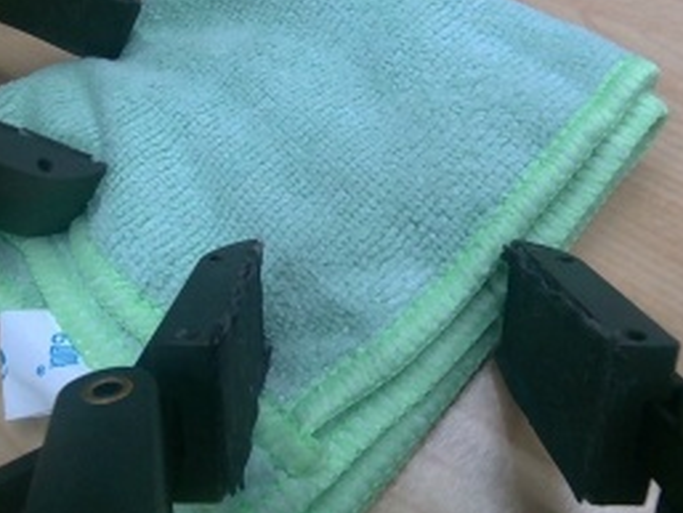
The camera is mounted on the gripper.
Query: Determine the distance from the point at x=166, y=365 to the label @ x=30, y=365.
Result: 45 millimetres
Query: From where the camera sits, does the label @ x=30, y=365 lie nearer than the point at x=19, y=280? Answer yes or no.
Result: Yes
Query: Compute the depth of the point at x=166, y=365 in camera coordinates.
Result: 66 millimetres
